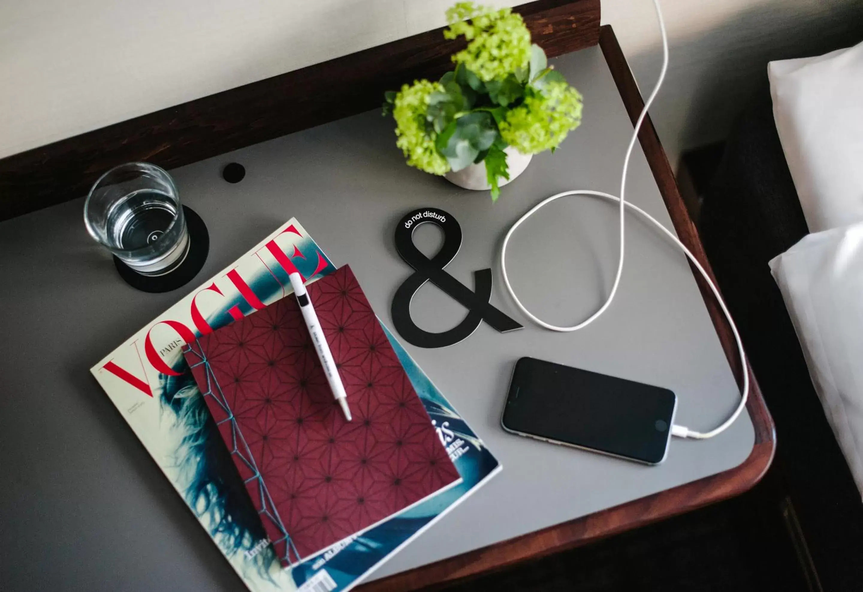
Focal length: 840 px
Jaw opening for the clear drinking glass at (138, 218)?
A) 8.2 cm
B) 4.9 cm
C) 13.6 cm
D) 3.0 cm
A)
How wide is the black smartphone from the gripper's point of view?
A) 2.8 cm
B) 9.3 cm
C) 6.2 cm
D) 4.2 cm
C)
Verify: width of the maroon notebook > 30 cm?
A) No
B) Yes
A)
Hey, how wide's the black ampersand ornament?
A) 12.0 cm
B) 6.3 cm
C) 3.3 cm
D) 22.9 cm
A)
